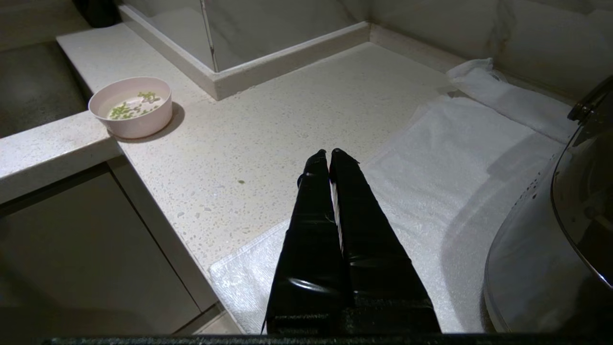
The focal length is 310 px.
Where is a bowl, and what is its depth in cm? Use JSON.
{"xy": [130, 106], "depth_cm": 50.3}
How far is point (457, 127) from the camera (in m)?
0.476
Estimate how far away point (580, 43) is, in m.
0.459
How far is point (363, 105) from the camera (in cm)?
53.9
